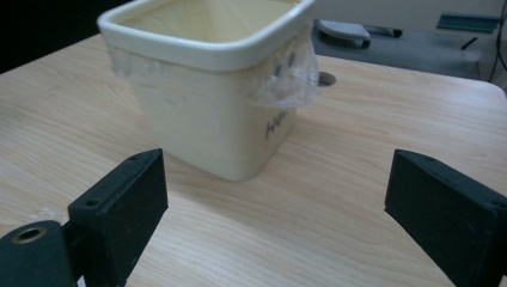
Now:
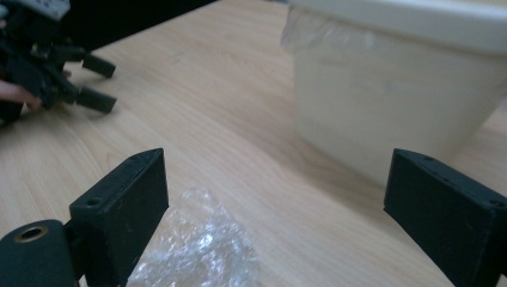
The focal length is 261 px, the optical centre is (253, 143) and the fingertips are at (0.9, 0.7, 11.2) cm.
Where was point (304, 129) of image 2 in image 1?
[160, 142]
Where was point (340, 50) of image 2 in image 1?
[145, 75]
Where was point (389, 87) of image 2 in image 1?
[186, 100]
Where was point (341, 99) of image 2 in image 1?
[167, 113]
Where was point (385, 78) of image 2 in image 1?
[180, 94]
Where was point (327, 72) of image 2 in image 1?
[148, 93]
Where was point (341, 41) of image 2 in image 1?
[143, 69]
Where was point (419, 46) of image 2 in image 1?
[183, 69]
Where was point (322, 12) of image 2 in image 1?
[124, 49]
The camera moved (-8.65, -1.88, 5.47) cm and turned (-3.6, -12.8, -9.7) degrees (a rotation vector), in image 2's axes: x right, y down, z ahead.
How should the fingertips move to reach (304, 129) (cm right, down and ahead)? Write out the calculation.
In image 1: (160, 142)
Lens distortion: small
Without the rotation = (160, 142) rotated by (3.6, 12.8, 9.7) degrees = (224, 116)
Shift in x = 224 - 304 = -80 px
Pixels from centre = 224 - 253 = -29 px
Depth = (focal length * move right - pixels from centre * move ahead) / shift = (261 * (-8.65) - (-29) * 5.47) / (-80) = (-2257.65 - (-158.63)) / (-80) = -2099.02 / (-80) = 26.2 cm
Right of the camera = (x - centre x) * depth / focal length = (304 - 253) * 26.2 / 261 = 5.1 cm
Down from the camera = (y - centre y) * depth / focal length = (129 - 143) * 26.2 / 261 = -1.4 cm
From the fingertips = (right, down, depth) - fingertips = (5.1, -1.4, 26.2) - (0.9, 0.7, 11.2) = (4.2, -2.1, 15.0) cm
Between the fingers? no
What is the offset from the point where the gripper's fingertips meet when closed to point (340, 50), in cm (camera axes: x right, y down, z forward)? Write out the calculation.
In image 1: (145, 75)
Lens distortion: small
Without the rotation = (145, 75) rotated by (3.6, 12.8, 9.7) degrees = (220, 50)
Shift in x = 220 - 340 = -120 px
Pixels from centre = 220 - 253 = -33 px
Depth = (focal length * move right - pixels from centre * move ahead) / shift = (261 * (-8.65) - (-33) * 5.47) / (-120) = (-2257.65 - (-180.51)) / (-120) = -2077.14 / (-120) = 17.3 cm
Right of the camera = (x - centre x) * depth / focal length = (340 - 253) * 17.3 / 261 = 5.8 cm
Down from the camera = (y - centre y) * depth / focal length = (50 - 143) * 17.3 / 261 = -6.2 cm
From the fingertips = (right, down, depth) - fingertips = (5.8, -6.2, 17.3) - (0.9, 0.7, 11.2) = (4.9, -6.9, 6.1) cm
Between the fingers? no
